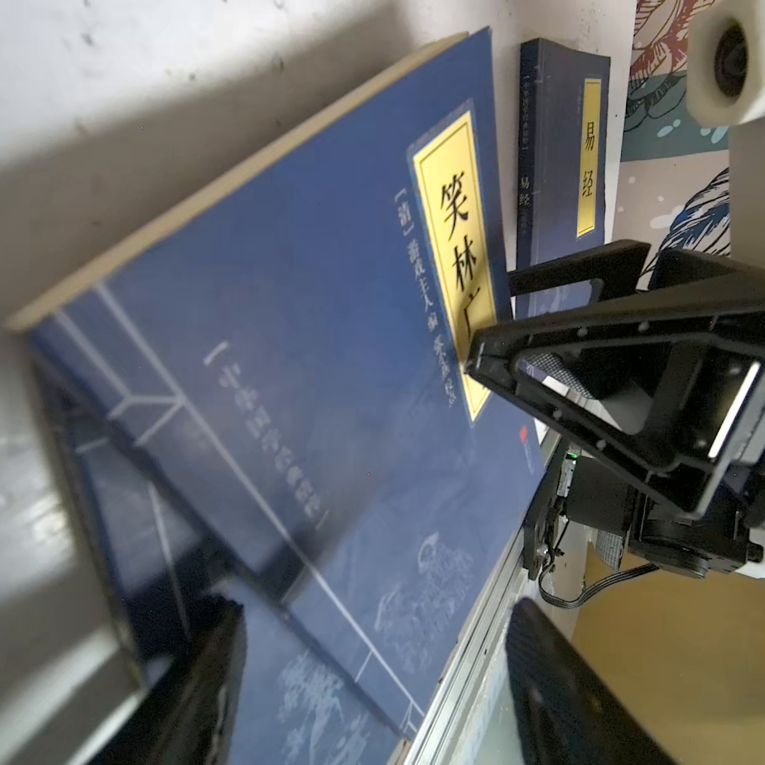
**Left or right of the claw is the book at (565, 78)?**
I'd say right.

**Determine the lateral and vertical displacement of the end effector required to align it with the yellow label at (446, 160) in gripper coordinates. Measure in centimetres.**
The gripper should go 2.1 centimetres right and 8.3 centimetres up.

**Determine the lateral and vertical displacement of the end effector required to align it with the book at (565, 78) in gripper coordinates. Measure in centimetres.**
To center the book at (565, 78) on the tool axis, the gripper moves 11.0 centimetres right and 11.8 centimetres up.

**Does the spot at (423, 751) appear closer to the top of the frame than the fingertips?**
No.

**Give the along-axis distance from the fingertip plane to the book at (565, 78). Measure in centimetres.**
21.9 centimetres or so.

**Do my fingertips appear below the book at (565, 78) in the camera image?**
Yes.

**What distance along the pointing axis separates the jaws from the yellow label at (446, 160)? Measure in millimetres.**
About 65 millimetres.

